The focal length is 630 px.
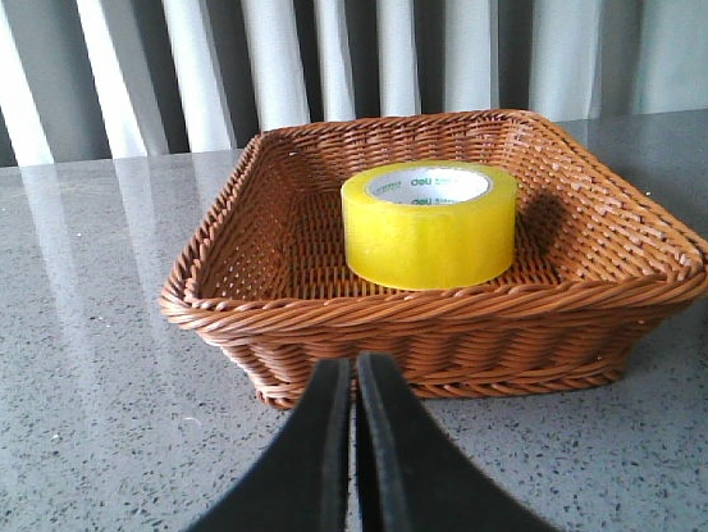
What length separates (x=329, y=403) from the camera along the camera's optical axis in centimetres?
9.2

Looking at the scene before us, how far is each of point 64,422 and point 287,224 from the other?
216 millimetres

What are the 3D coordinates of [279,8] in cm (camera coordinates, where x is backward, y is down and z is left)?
(-70.3, -29.1, 8.4)

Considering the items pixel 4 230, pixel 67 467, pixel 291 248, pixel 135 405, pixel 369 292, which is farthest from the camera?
pixel 4 230

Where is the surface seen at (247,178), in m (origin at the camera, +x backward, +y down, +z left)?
(-0.432, -0.060, 0.073)

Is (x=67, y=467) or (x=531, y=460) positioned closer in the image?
(x=531, y=460)

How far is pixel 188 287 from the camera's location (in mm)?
286

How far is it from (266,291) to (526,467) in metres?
0.18

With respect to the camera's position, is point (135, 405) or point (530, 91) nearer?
point (135, 405)

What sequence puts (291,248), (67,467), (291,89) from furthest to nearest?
(291,89)
(291,248)
(67,467)

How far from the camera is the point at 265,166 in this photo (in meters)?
0.49

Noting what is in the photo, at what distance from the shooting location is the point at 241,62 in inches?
29.93

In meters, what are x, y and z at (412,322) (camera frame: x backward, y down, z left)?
(-0.253, 0.023, -0.024)

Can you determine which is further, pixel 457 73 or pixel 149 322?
pixel 457 73

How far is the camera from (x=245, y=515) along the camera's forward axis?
67 mm

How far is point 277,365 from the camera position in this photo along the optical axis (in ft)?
0.93

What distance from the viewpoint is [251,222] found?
404 mm

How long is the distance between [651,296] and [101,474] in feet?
0.79

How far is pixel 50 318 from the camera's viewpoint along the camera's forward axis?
0.41m

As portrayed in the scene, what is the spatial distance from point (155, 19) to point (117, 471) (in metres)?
0.60

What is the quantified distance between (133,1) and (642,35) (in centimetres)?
60.2

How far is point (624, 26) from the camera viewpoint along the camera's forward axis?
0.74 m

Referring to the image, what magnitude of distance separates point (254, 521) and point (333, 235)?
15.80 inches
